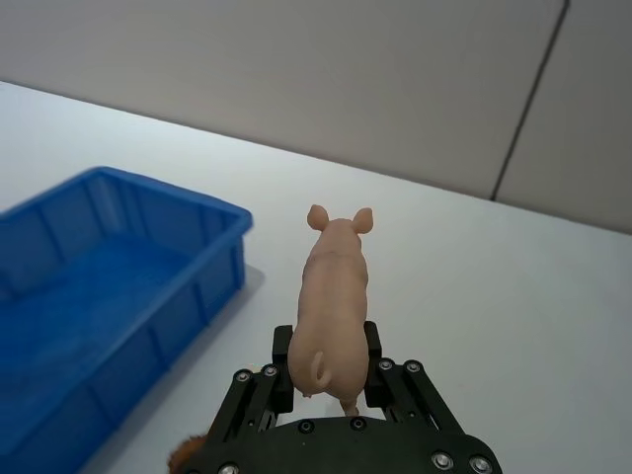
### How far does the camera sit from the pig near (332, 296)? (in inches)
6.2 inches

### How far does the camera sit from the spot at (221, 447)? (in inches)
4.2 inches

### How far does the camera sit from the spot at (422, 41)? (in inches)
17.2 inches

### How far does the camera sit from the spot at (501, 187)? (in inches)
19.3 inches

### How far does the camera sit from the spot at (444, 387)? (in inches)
11.2 inches

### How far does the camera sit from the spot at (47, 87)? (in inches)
28.6 inches

